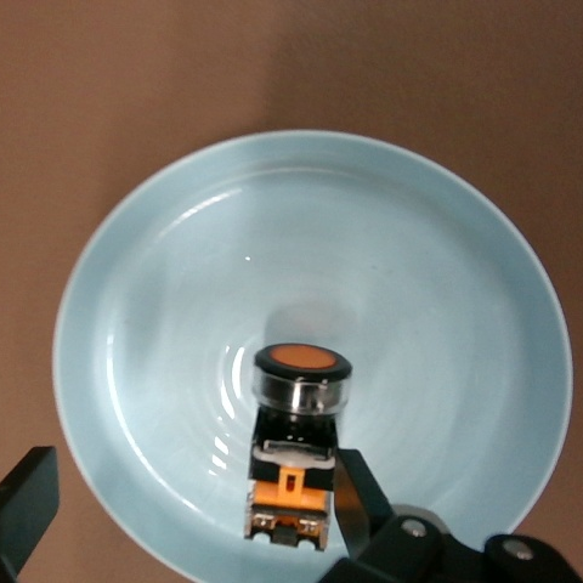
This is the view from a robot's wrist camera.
**gap between jaw tips and the light blue plate at [339, 242]? Report lengths in cm. Roughly is fine.**
10

